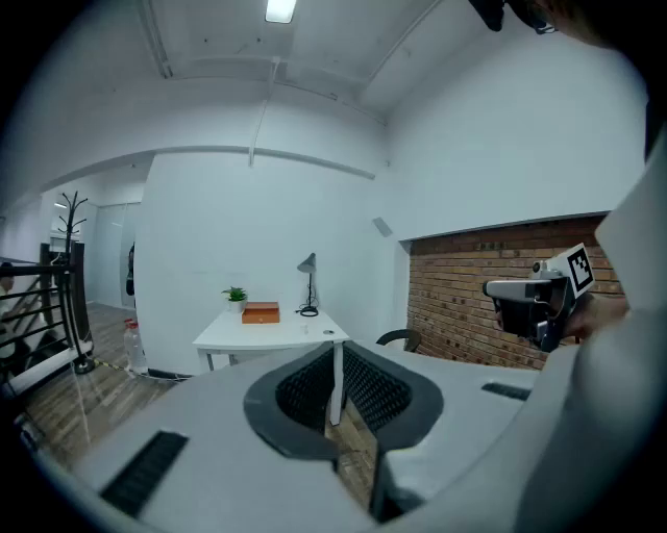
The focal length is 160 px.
1. Of the spot at column 212, row 169 and the spot at column 406, row 154, which sits deeper in the scene?
The spot at column 406, row 154
2. Estimate the true distance between the spot at column 350, row 236 and the spot at column 348, row 265.
29 cm
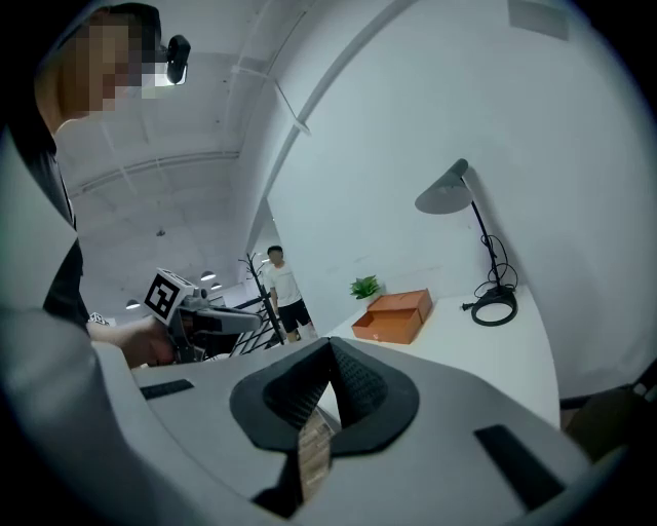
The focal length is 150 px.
3. Of the spot at column 247, row 196 and the spot at column 333, row 226, which sits deeper in the scene?
The spot at column 247, row 196
4. Estimate the true distance between the spot at column 355, row 310 and the spot at column 433, row 208.
86 cm
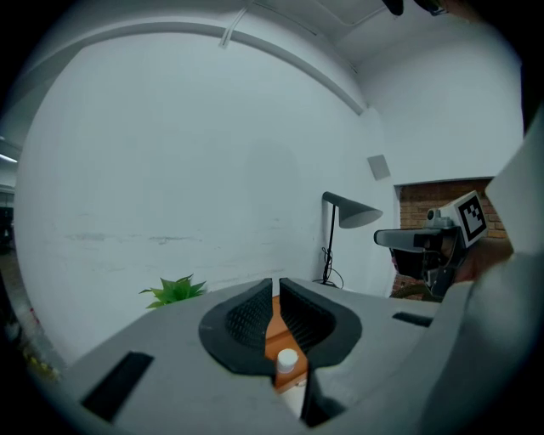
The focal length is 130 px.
5. Of the spot at column 236, row 192 and the spot at column 323, row 185, which sits deeper in the scene?
The spot at column 323, row 185
6. Estimate the true distance between the spot at column 189, row 183 and the spot at column 323, row 185.
59 cm
